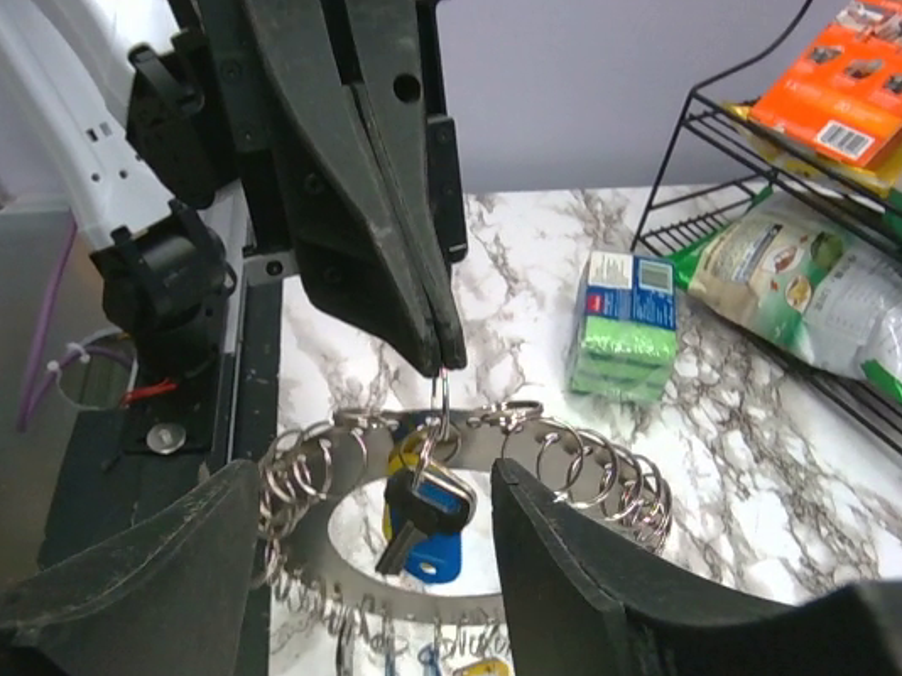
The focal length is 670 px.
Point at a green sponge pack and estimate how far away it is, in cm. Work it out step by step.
Position in the image: (622, 354)
Endpoints: (576, 319), (674, 335)
Apparent size = √((674 - 576)² + (335 - 319)²) = 99 px
True size ≈ 7.7 cm
Depth = focal length × true size / apparent size = 670 × 7.7 / 99 = 52.1 cm
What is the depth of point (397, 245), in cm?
17.0
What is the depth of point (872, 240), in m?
0.479
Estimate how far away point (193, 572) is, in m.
0.100
